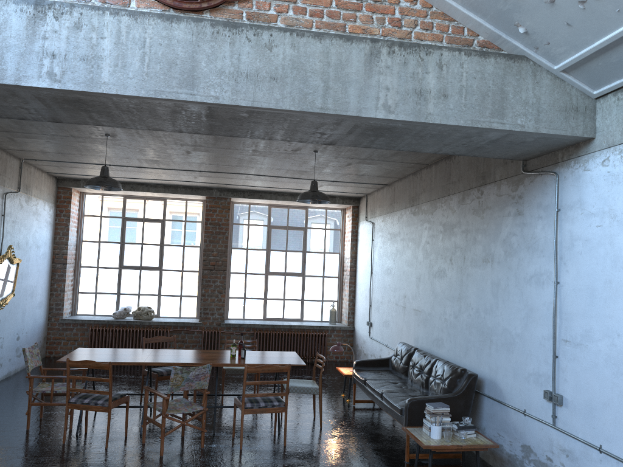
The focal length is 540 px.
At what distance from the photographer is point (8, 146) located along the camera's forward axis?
8.65 m

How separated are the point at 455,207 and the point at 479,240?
86 cm

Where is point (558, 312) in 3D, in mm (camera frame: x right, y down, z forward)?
(2348, 754, 5121)

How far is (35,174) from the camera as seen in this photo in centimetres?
1045

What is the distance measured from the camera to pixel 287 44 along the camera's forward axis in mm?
4325

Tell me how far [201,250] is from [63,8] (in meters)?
9.23

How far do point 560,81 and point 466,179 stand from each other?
2.60 metres

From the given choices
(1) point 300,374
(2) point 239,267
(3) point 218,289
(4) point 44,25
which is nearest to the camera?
(4) point 44,25

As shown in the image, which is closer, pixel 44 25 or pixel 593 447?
pixel 44 25

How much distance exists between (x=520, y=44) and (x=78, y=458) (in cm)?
604

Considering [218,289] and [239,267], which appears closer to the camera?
[218,289]

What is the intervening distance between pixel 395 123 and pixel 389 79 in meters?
0.36

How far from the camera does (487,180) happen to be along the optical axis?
6.67 m

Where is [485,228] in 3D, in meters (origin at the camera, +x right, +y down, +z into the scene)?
(2.14, -0.06, 6.63)

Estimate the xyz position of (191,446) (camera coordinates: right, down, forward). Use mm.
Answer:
(-1420, 2525, 6407)

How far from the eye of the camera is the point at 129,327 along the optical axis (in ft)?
38.9

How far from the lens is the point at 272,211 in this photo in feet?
44.0

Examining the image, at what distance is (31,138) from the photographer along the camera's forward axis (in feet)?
26.1

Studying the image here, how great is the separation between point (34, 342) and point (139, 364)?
5412mm

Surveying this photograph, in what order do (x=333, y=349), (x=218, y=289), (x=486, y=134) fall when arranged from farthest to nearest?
(x=218, y=289) > (x=333, y=349) > (x=486, y=134)

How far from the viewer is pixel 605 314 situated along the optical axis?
4498mm

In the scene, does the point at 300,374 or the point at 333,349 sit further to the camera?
the point at 300,374

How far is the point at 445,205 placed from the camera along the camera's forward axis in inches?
311
